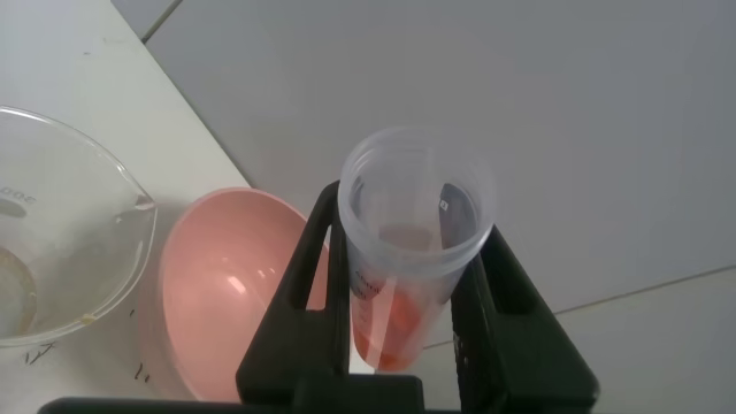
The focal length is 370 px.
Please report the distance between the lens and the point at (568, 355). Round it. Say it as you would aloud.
seven centimetres
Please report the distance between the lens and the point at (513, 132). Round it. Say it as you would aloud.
twenty-eight centimetres
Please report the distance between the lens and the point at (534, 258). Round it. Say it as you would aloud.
thirty-two centimetres
